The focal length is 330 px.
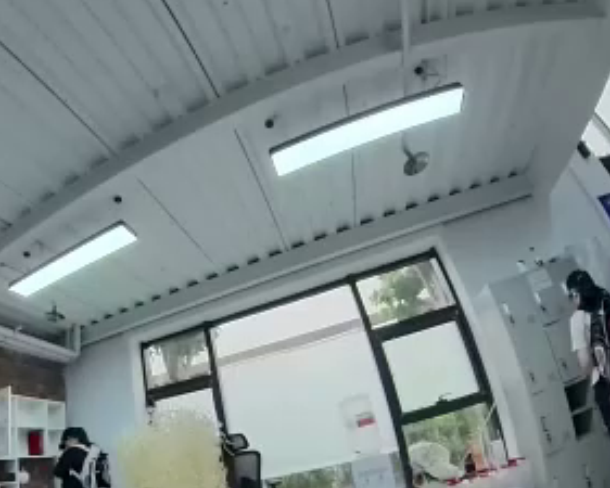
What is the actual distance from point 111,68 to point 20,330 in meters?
3.266

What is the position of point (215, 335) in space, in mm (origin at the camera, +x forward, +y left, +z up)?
(3721, 1021, -1071)

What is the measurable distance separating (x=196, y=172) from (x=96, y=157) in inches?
28.64

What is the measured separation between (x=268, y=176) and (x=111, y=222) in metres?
1.311

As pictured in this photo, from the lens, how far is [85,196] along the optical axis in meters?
1.822

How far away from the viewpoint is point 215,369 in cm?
344.8

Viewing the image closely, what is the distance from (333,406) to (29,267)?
3313 mm

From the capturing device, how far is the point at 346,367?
3389 mm

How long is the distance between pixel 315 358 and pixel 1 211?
328.3 centimetres

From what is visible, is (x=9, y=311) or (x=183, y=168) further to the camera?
(x=9, y=311)

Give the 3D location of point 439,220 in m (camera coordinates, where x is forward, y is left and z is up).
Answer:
(3.594, -1.373, 0.271)

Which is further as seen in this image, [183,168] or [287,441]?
[287,441]

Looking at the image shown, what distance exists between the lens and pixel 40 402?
2.493m

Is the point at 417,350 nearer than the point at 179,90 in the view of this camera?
No

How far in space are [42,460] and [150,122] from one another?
11.661 feet

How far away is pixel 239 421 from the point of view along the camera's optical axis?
10.399ft

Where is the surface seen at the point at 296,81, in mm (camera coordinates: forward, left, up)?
(1894, 7, 907)

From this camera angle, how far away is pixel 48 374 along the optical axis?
2.948 metres

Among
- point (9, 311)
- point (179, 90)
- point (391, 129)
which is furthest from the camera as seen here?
point (9, 311)

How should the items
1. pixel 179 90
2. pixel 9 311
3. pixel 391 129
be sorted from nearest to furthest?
pixel 179 90 < pixel 391 129 < pixel 9 311

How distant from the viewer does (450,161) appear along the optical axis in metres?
3.268

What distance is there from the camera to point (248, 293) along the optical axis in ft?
11.854

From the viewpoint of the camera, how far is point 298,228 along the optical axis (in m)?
3.405
